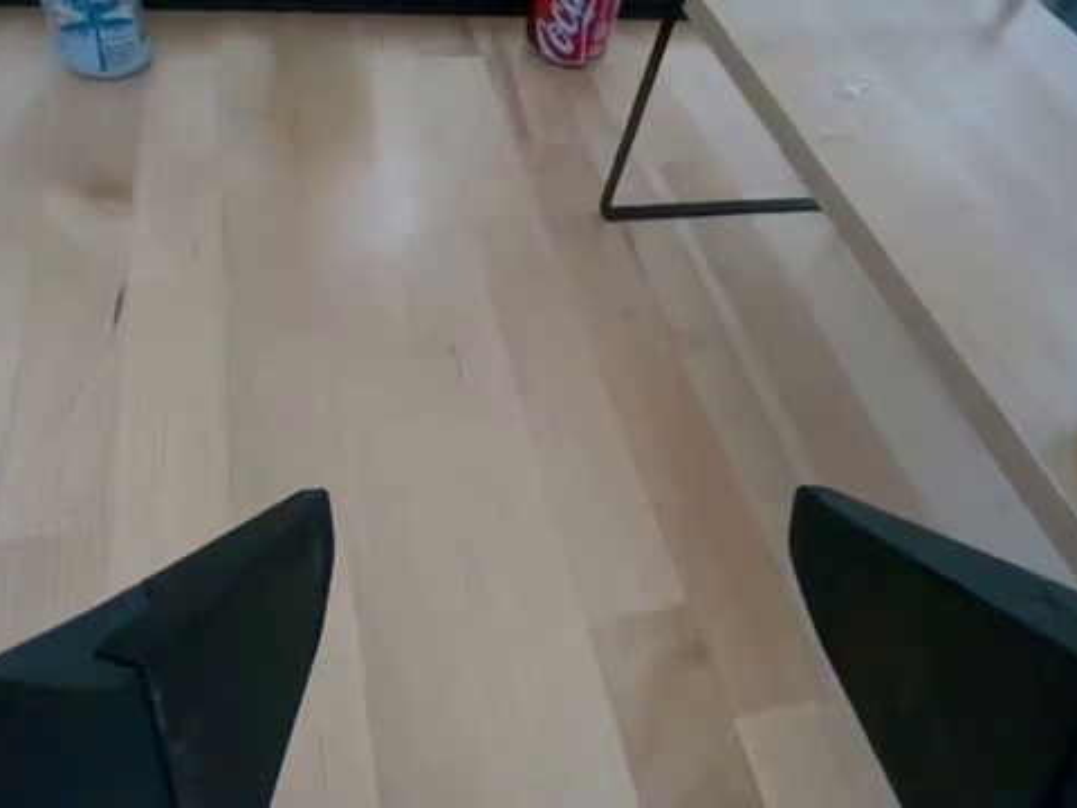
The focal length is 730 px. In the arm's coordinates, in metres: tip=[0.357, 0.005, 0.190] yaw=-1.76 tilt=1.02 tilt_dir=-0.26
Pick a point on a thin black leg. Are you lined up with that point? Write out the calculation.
Thin black leg: at (739, 205)
Spot straight below the gripper: (458, 776)
Error right in the image ≈ 0.176 m
Error up in the image ≈ 0.343 m
Image right, in the arm's axes = (cos(yaw), sin(yaw)) = (cos(-1.76), sin(-1.76)) = (-0.188, -0.982)
Image up, in the arm's axes = (-sin(yaw), cos(yaw)) = (0.982, -0.188)
Move = error right × image right + error up × image up = 0.176 × (-0.188, -0.982) + 0.343 × (0.982, -0.188) = (0.304, -0.237) m
New position = tip + move = (0.357, 0.005) + (0.304, -0.237) = (0.661, -0.232) m
Distance to move = √(0.304² + (-0.237)²) = 0.385 m
Lined up (within 0.02 m)? 0.385 ≥ 0.02, so no
